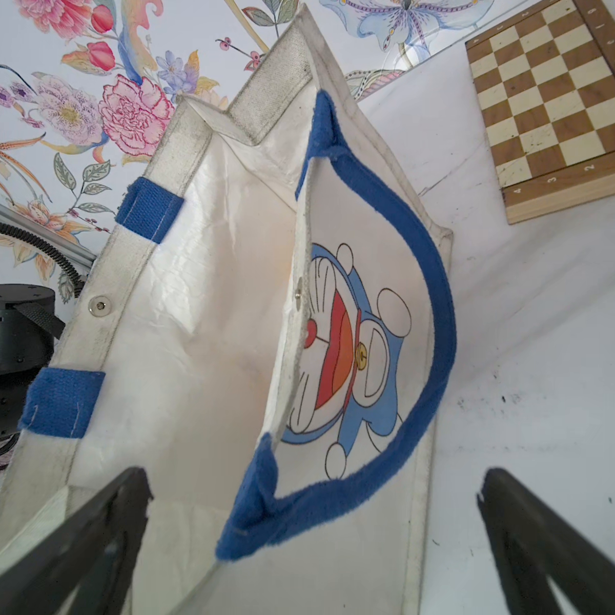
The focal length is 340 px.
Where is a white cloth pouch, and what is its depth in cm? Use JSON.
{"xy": [260, 327], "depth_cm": 34.7}
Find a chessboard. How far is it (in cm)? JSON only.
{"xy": [585, 135], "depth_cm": 29.0}
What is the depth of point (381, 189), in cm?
19.7
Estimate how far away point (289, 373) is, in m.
0.133
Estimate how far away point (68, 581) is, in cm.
6.6
